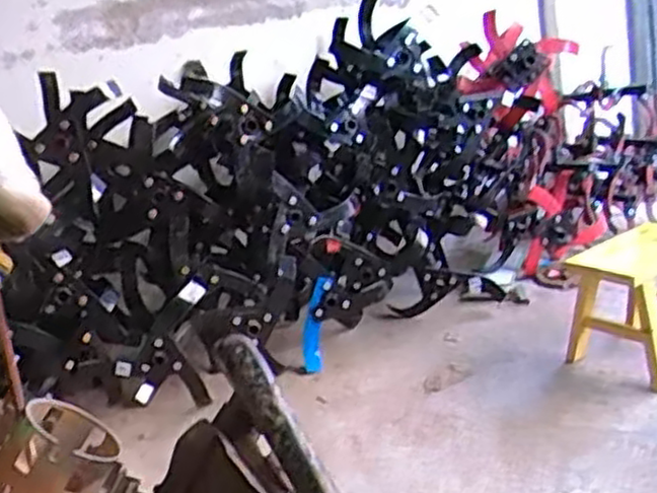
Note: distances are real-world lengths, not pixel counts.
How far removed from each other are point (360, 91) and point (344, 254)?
423 millimetres

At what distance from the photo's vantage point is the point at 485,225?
7.340 ft

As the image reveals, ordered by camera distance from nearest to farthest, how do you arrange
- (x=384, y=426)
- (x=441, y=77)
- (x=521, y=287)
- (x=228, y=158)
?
1. (x=384, y=426)
2. (x=228, y=158)
3. (x=441, y=77)
4. (x=521, y=287)

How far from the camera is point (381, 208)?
6.809 ft

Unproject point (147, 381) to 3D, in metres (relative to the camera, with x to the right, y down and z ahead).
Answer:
(-0.420, 0.314, 1.777)

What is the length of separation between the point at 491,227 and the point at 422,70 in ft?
1.826

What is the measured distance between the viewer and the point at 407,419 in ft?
5.278

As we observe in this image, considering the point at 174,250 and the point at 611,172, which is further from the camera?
the point at 611,172

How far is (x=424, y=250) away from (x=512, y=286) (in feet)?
1.240

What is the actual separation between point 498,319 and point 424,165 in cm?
48.7

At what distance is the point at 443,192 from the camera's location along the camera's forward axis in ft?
7.404

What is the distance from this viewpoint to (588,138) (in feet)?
7.737

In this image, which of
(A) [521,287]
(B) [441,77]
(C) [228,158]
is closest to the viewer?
(C) [228,158]

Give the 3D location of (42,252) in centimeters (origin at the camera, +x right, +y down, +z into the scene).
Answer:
(-59.5, 1.2, 159.5)

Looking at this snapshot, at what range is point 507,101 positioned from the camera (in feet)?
6.539

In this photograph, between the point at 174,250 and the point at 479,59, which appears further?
the point at 479,59

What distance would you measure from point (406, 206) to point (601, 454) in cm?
85.8

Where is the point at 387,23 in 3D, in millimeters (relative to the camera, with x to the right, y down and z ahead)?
(170, -639, 2180)

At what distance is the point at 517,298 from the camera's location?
212.1 centimetres

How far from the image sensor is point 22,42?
1.837 m

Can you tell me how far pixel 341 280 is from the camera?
1.865m

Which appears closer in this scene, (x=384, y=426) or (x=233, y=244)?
(x=384, y=426)

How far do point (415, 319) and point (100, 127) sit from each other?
0.939m
